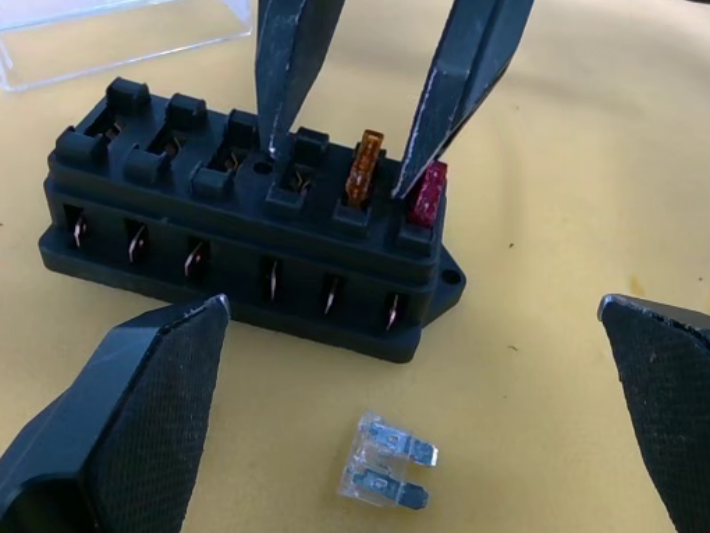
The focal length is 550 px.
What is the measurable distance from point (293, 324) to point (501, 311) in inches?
2.34

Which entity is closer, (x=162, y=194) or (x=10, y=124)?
(x=162, y=194)

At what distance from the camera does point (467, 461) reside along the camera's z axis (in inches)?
5.02

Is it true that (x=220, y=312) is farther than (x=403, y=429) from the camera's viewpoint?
No

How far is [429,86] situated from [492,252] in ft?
0.216

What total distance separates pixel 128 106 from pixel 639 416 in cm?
13.6

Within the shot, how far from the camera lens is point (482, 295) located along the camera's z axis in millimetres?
158

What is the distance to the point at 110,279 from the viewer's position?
14.5cm

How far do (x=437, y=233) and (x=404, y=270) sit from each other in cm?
1.3

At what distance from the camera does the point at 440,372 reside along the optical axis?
0.466 feet

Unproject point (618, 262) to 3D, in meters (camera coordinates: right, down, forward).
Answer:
(0.084, -0.001, 0.172)

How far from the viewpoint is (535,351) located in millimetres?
148

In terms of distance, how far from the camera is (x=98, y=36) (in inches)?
8.26

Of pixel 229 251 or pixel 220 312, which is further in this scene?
pixel 229 251

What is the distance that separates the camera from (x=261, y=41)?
12.7 cm

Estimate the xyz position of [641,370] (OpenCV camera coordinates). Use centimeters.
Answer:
(4.7, 1.7, 8.8)

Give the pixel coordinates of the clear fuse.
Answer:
[389,464]

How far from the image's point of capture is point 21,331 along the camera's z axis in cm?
13.8

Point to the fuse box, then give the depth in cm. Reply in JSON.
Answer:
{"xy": [244, 235], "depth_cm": 13.3}
